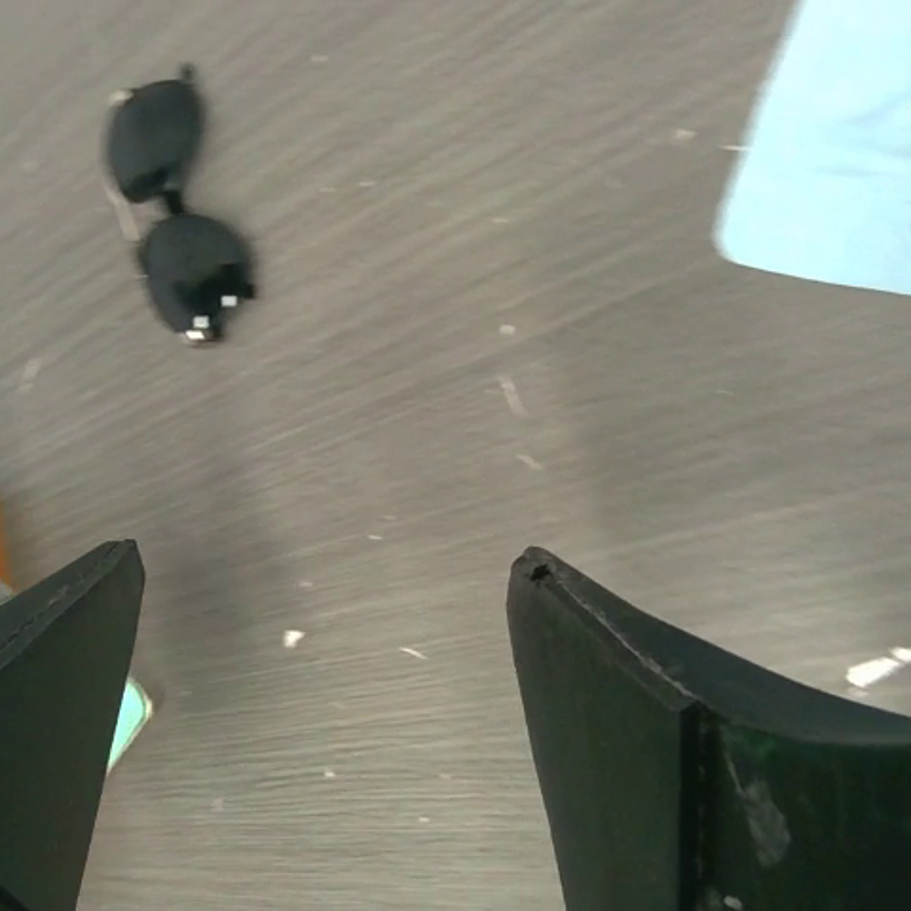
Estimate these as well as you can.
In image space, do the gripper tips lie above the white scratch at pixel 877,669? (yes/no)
yes

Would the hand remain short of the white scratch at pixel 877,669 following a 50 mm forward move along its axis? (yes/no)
no

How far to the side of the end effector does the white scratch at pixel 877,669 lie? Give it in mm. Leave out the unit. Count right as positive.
+167

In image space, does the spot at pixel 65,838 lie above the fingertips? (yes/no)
no

